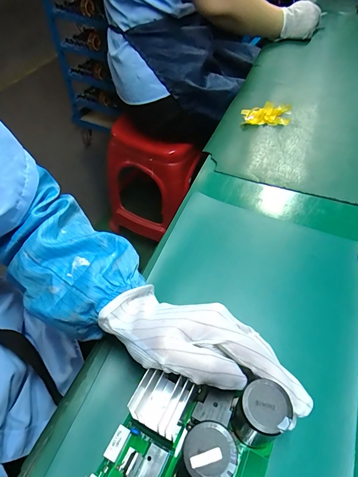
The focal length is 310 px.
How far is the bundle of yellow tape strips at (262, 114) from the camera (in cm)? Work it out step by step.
Endpoints: (240, 111), (290, 112)
Real size ≈ 8.7 cm
Apparent size = √((290 − 240)² + (112 − 111)²) = 50 px
Depth = focal length × real size ÷ apparent size = 310 × 8.7 ÷ 50 = 53.9 cm
